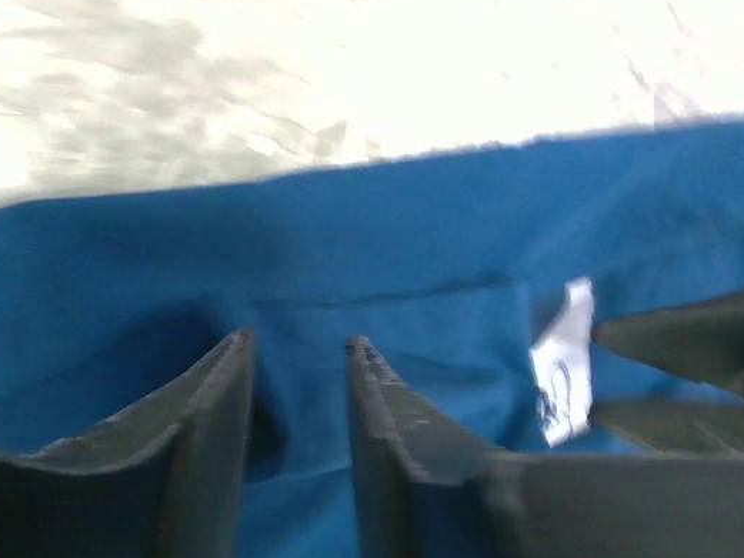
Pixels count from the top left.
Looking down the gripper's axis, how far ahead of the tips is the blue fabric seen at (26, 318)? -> It's 0.7 cm.
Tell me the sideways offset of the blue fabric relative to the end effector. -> 7.6 cm left, more or less.
